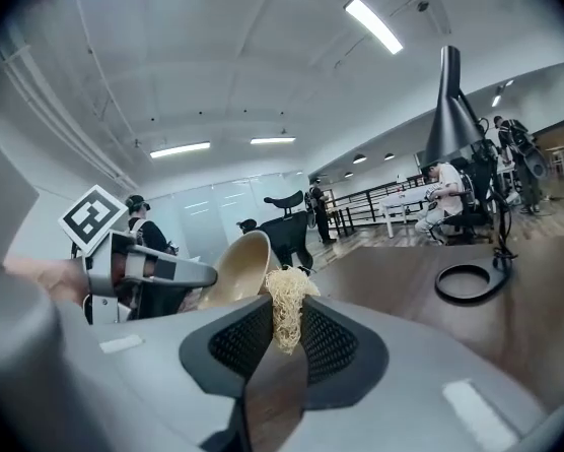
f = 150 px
For the surface at (253, 158) and the surface at (178, 102), which is farther from the camera? Tell me briefly.
Looks like the surface at (253, 158).
What depth would a depth sensor at the camera report for the surface at (293, 157) in m? Tell me briefly.
That's 4.91 meters.
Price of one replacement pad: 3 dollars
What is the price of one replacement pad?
3 dollars
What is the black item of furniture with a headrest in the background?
An office chair
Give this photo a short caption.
Gripper holding a stringy tangle
What is the depth value of the scrubber at (289, 302) in m? Tell me briefly.
Roughly 0.09 meters.
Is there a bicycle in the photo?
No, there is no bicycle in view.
